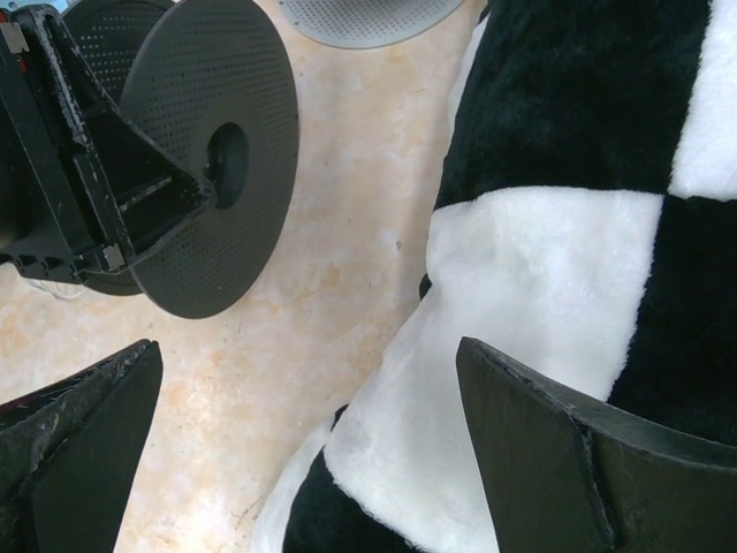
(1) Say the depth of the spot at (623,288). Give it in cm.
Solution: About 17.3cm
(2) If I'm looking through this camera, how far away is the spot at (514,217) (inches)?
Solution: About 7.8in
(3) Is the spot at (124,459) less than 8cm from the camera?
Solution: Nope
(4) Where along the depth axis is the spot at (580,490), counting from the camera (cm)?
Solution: About 8.4cm
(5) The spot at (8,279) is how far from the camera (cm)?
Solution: About 45.4cm
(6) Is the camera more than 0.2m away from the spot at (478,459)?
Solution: Nope
